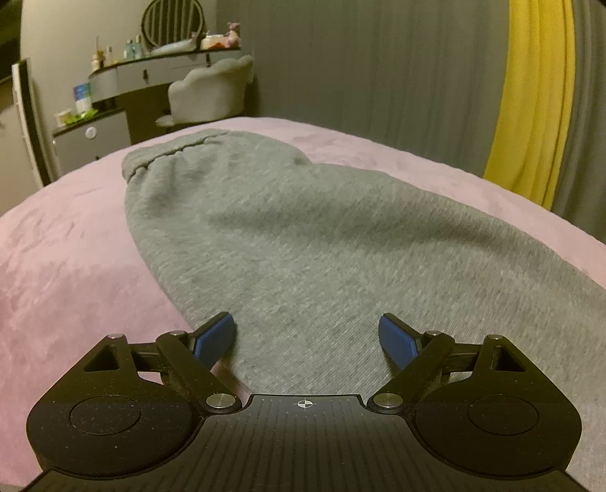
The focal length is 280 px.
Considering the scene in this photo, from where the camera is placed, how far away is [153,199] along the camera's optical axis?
22.2 centimetres

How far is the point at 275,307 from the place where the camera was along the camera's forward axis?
167mm

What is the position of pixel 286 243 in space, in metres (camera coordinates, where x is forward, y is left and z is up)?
(0.213, 0.017, 0.006)

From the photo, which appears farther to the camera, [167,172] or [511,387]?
[167,172]

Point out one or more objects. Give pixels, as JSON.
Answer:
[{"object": "pink bed", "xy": [57, 272]}]

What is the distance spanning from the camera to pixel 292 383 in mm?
133

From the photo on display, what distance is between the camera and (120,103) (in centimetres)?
117.0

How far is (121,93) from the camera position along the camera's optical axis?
1138 mm

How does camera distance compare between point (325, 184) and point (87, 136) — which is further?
point (87, 136)

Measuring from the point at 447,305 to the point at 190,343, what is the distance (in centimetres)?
15.6

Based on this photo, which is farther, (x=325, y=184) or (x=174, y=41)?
(x=174, y=41)

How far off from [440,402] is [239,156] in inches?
10.97

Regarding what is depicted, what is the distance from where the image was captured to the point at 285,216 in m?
0.223

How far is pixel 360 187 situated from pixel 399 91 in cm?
107.9

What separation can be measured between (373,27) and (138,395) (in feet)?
4.501

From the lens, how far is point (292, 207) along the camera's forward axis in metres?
0.224

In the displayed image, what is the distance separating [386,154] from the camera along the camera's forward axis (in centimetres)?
48.2

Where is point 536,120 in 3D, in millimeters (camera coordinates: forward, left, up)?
(729, -863, 498)
